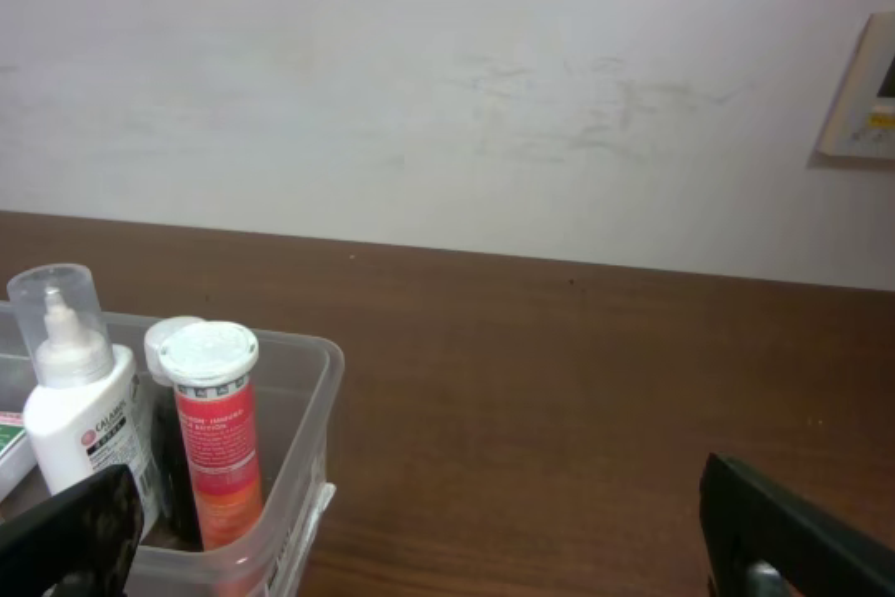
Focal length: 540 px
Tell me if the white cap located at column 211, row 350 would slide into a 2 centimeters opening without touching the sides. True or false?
false
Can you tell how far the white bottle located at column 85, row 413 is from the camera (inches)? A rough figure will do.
about 9 inches
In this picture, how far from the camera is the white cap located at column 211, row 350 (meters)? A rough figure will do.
about 0.19 meters
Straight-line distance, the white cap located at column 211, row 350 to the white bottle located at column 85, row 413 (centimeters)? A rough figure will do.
about 8 centimeters
